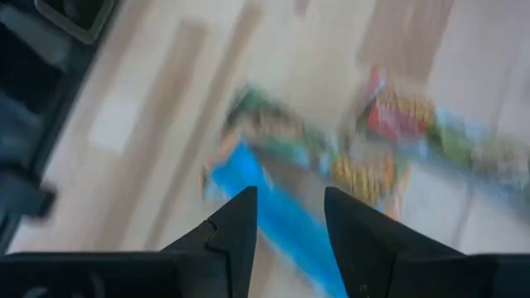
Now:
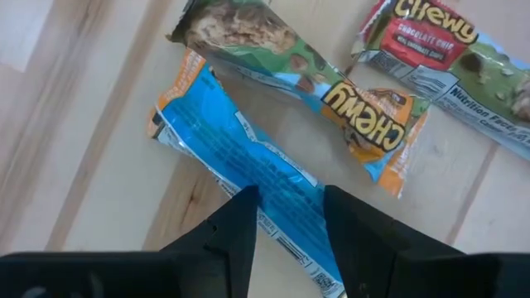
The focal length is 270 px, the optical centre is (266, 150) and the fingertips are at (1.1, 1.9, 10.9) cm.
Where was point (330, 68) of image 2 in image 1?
[330, 147]
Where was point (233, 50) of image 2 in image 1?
[263, 138]
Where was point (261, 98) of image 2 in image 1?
[285, 167]
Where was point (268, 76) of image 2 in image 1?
[288, 155]
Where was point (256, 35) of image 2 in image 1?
[278, 128]
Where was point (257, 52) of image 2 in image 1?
[280, 139]
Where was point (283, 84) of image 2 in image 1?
[299, 160]
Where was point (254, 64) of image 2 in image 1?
[278, 147]
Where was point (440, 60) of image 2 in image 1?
[411, 136]
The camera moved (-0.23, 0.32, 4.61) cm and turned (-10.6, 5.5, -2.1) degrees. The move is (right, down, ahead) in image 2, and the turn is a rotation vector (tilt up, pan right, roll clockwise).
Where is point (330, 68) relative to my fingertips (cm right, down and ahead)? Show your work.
In image 1: (330, 147)
Lens distortion: small
With the camera's turn undone = (330, 147) rotated by (10.6, -5.5, 2.1) degrees = (305, 99)
Shift in y = 99 - 68 = 31 px
Pixels from centre = 99 - 150 = -51 px
Depth = (focal length × move down - pixels from centre × move ahead) / shift = (270 × 0.32 - (-51) × 4.61) / 31 = (86.4 - (-235.11)) / 31 = 321.51 / 31 = 10.4 cm
Right of the camera = (x - centre x) × depth / focal length = (330 - 266) × 10.4 / 270 = 2.5 cm
Down from the camera = (y - centre y) × depth / focal length = (68 - 150) × 10.4 / 270 = -3.2 cm
From the fingertips = (right, down, depth) - fingertips = (2.5, -3.2, 10.4) - (1.1, 1.9, 10.9) = (1.4, -5.1, -0.5) cm
Would the fingertips close on that exact spot? no
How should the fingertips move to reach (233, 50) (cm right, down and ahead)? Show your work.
In image 1: (263, 138)
Lens distortion: small
With the camera's turn undone = (263, 138) rotated by (10.6, -5.5, 2.1) degrees = (238, 86)
Shift in y = 86 - 50 = 36 px
Pixels from centre = 86 - 150 = -64 px
Depth = (focal length × move down - pixels from centre × move ahead) / shift = (270 × 0.32 - (-64) × 4.61) / 36 = (86.4 - (-295.04)) / 36 = 381.44 / 36 = 10.6 cm
Right of the camera = (x - centre x) × depth / focal length = (233 - 266) × 10.6 / 270 = -1.3 cm
Down from the camera = (y - centre y) × depth / focal length = (50 - 150) × 10.6 / 270 = -3.9 cm
From the fingertips = (right, down, depth) - fingertips = (-1.3, -3.9, 10.6) - (1.1, 1.9, 10.9) = (-2.4, -5.8, -0.3) cm
Would the fingertips close on that exact spot? no
